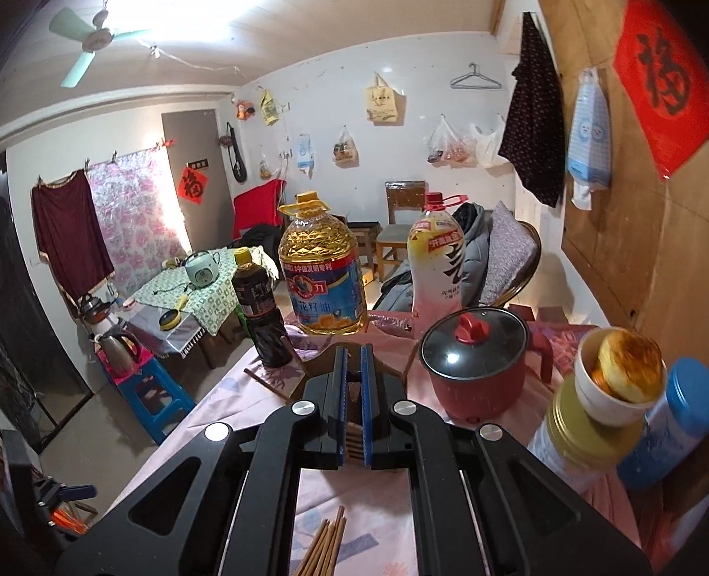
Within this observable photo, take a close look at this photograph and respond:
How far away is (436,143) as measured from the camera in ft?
6.537

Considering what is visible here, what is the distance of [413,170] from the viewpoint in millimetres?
2232

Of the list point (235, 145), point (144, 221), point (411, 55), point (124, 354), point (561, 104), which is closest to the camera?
point (561, 104)

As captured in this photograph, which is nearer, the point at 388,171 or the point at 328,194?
the point at 388,171

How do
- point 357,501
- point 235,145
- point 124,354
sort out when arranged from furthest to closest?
point 235,145
point 124,354
point 357,501

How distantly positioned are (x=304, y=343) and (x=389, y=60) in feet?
7.862

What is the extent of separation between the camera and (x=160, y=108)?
69.18 inches

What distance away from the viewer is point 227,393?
1.664 ft

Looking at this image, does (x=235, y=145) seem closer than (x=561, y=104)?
No

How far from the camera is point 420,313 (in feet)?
1.697

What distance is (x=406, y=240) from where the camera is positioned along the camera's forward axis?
2179mm

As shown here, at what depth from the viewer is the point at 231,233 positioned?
2.973 meters

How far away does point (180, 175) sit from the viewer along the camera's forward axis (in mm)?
2211

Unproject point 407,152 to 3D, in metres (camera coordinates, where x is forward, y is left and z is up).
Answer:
(2.162, -0.461, 1.170)

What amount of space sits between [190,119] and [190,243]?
4.502 ft

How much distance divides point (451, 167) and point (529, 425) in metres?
2.216

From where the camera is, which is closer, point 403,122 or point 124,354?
point 124,354

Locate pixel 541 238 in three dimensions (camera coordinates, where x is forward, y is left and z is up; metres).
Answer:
(1.213, -0.998, 0.262)

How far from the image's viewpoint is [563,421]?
7.53 inches

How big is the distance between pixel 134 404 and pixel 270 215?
2.091m

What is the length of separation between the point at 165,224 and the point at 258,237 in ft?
3.094

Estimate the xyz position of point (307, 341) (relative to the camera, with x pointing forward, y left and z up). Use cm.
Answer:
(61.3, 10.6, -12.2)

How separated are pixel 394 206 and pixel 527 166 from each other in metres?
1.662
